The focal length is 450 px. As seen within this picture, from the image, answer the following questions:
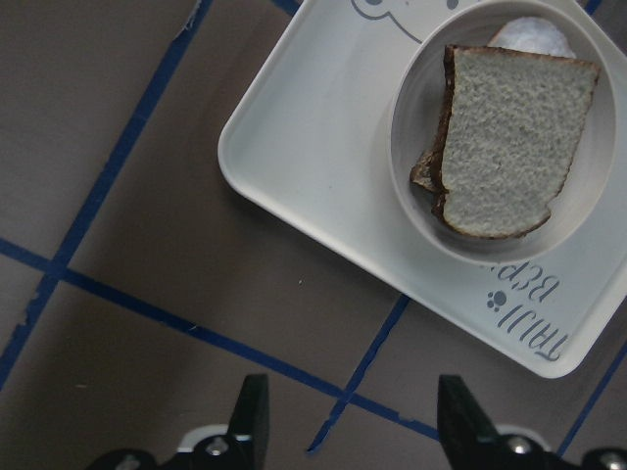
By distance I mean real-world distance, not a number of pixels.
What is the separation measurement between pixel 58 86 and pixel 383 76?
21.7cm

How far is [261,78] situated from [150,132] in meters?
0.08

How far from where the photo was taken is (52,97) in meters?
0.28

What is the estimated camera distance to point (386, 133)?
1.119 ft

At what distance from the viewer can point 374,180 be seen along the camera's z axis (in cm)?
34.6

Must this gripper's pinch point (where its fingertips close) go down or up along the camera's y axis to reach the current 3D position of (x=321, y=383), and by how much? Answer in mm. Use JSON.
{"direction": "down", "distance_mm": 62}

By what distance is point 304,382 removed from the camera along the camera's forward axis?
367mm

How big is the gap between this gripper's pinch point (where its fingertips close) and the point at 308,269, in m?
0.19

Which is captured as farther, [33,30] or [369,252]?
[369,252]

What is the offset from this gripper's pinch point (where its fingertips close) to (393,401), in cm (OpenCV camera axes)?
(5.4, 8.5, 23.2)

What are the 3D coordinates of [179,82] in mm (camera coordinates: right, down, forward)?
(-90, -102, 300)

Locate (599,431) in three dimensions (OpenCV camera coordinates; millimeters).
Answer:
(291, 200, 465)

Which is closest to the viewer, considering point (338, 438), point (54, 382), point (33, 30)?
point (33, 30)

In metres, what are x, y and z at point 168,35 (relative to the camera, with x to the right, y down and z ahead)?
(-0.095, -0.130, 0.292)

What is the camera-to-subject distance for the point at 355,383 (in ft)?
1.24

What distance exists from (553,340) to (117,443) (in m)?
0.38

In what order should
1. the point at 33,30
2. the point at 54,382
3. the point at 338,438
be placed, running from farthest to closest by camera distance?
1. the point at 338,438
2. the point at 54,382
3. the point at 33,30

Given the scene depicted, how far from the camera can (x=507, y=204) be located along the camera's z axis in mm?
320

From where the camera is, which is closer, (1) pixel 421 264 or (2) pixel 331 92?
(2) pixel 331 92

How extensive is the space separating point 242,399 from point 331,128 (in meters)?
0.23

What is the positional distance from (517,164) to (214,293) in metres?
0.23

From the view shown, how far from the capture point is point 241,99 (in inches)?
11.89

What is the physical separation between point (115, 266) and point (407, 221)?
0.716 ft

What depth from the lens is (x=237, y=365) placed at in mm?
351

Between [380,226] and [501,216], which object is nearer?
[501,216]

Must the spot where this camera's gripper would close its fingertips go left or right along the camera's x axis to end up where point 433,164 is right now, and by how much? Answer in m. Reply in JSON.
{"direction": "right", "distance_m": 0.070}

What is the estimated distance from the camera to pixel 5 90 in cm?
27.6
